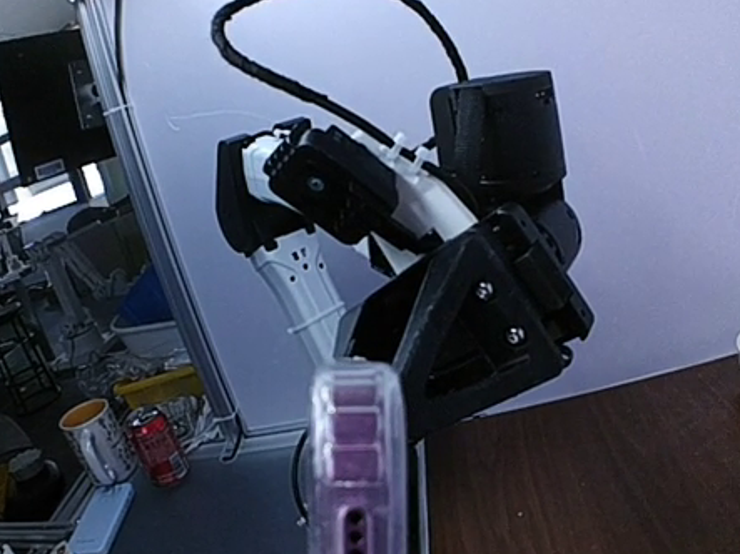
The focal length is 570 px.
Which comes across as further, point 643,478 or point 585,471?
point 585,471

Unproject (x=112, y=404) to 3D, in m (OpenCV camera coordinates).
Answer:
(-0.482, 0.236, 0.969)

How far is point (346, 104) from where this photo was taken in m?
0.681

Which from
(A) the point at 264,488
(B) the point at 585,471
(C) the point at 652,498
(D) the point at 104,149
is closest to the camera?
(C) the point at 652,498

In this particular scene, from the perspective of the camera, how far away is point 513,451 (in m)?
0.669

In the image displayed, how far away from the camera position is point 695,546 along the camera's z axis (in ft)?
1.451

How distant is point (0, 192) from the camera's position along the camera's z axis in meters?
3.469

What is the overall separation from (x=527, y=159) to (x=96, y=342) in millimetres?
1256

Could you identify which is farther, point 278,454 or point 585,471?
point 278,454

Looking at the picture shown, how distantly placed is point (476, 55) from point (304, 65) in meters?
0.211

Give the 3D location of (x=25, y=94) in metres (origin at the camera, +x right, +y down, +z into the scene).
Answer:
(-0.498, -0.273, 0.695)

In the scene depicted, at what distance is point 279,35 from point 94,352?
946 millimetres

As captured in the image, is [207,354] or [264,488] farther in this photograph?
[207,354]

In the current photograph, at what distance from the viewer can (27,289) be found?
3447 millimetres

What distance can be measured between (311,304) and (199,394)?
513 millimetres

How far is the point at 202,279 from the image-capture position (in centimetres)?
77.0

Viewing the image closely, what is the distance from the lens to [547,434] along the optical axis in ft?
2.226

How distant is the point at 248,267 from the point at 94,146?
33.4 centimetres

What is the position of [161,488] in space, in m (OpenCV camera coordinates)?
(-0.308, 0.309, 0.758)

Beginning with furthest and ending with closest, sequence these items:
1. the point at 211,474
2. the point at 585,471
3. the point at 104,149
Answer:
the point at 104,149, the point at 211,474, the point at 585,471

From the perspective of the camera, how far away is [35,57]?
70.2cm

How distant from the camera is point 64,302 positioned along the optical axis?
1269 millimetres

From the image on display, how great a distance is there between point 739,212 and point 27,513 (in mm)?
1814
